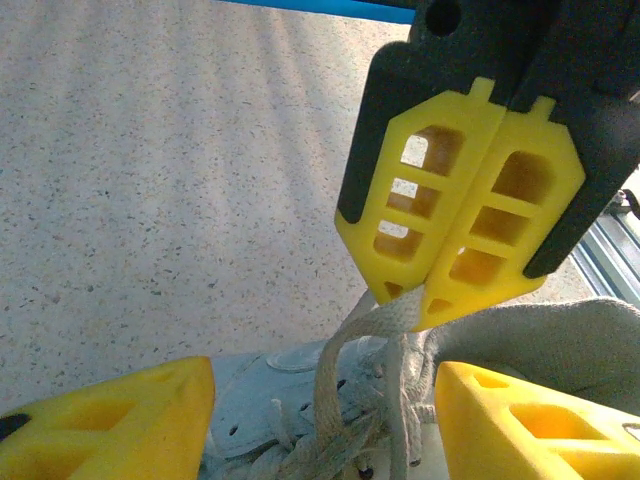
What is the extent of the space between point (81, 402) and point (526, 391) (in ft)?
0.27

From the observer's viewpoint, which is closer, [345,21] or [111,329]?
[111,329]

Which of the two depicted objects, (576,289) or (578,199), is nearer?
(578,199)

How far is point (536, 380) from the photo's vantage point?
7.10 inches

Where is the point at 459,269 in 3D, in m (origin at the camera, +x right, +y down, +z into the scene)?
(0.034, 0.007, 0.095)

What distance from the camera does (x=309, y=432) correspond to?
0.371 ft

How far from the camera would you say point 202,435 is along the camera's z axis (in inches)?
3.46

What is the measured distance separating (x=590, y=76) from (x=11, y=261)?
10.91 inches

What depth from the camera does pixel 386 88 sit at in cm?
7.2

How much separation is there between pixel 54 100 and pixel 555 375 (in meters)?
0.38

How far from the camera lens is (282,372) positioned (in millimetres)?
149

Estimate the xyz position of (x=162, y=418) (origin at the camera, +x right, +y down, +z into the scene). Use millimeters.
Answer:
(-27, 31, 67)

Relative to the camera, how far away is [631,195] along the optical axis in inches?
14.91

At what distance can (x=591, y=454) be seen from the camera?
0.06 m

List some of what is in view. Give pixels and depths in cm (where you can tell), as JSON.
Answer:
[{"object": "lace", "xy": [335, 371]}, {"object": "shoe", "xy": [260, 399], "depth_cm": 13.7}]

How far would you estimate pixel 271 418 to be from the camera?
0.395ft

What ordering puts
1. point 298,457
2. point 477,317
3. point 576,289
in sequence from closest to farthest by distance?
point 298,457 < point 477,317 < point 576,289

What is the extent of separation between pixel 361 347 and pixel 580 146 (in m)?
0.09
